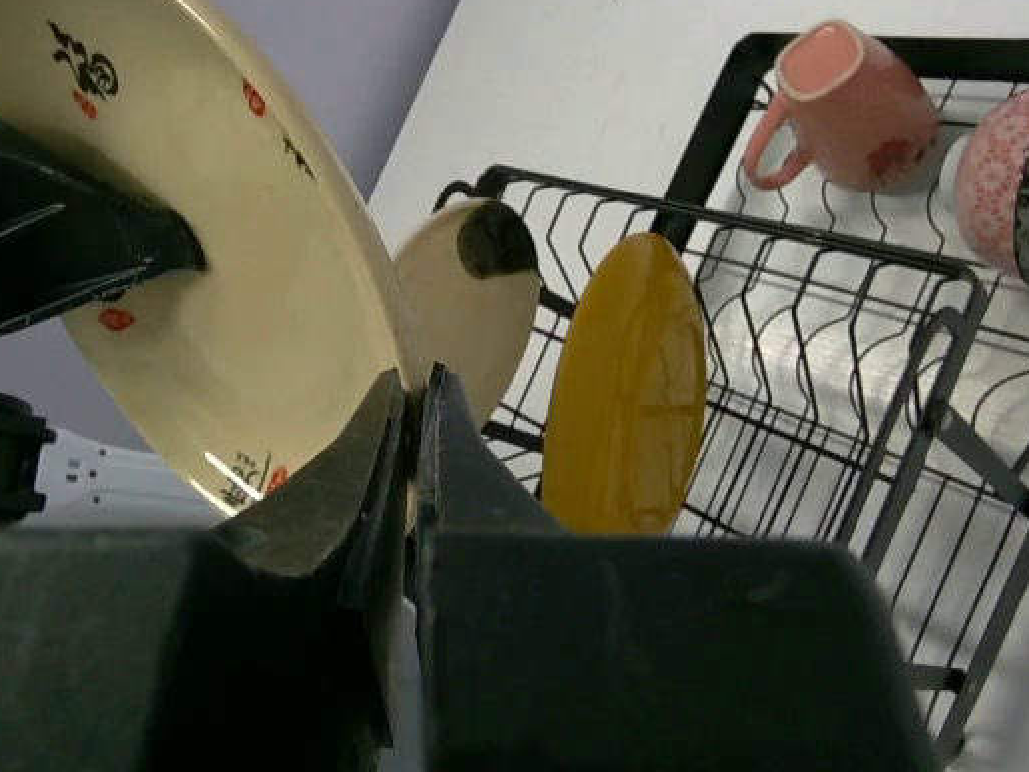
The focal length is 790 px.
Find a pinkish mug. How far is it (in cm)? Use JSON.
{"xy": [842, 104], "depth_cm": 46.3}
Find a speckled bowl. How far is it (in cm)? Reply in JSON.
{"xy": [1022, 182], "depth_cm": 38.4}
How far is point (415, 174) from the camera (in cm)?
92.2
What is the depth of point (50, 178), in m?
0.187
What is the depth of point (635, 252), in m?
0.297
